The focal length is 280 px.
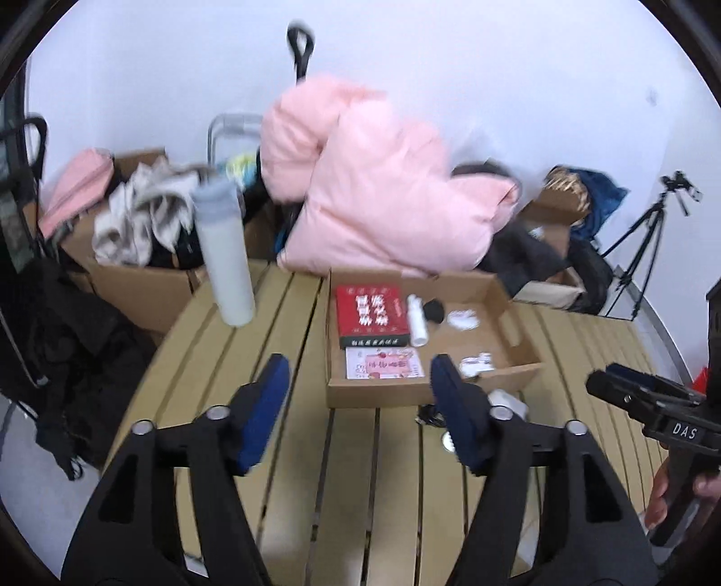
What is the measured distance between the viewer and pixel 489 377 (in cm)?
31.6

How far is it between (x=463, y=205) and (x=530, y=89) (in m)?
0.68

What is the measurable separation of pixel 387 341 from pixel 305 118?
1.559ft

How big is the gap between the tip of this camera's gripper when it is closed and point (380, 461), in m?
0.23

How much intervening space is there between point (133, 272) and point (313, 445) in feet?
1.73

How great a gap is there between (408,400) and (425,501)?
0.14m

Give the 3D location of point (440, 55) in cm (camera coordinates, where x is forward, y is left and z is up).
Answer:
(62.2, -26.3, 73.4)

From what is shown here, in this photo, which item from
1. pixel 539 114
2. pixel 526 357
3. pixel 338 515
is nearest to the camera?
pixel 338 515

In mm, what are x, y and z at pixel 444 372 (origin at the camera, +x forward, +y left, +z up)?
(100, -33, -33)

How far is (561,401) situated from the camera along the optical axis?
0.35 m

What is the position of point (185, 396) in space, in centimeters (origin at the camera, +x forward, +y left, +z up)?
(30.9, 23.8, -15.1)

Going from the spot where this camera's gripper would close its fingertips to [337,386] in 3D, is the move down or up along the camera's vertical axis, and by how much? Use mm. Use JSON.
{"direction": "down", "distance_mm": 75}

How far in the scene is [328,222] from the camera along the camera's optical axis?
0.45 meters

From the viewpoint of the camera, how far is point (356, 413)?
13.12 inches

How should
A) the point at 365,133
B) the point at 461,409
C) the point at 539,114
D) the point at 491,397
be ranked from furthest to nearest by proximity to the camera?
the point at 539,114 → the point at 365,133 → the point at 491,397 → the point at 461,409

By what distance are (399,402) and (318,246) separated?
11.09 inches

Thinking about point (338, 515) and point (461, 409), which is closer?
point (461, 409)

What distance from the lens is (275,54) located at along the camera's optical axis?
2.118 ft

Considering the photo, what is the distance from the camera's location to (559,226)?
0.62 m

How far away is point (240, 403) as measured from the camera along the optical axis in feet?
0.27

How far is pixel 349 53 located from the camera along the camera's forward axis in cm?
64.5

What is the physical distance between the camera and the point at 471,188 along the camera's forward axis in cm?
56.0

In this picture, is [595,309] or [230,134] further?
[230,134]

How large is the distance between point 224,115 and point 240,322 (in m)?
0.81

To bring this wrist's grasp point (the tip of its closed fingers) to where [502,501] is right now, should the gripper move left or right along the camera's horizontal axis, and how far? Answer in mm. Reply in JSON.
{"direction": "right", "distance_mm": 33}

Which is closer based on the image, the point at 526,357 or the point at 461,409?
the point at 461,409

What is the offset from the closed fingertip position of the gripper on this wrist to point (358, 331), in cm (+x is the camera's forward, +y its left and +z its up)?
(26.4, -0.1, -2.8)
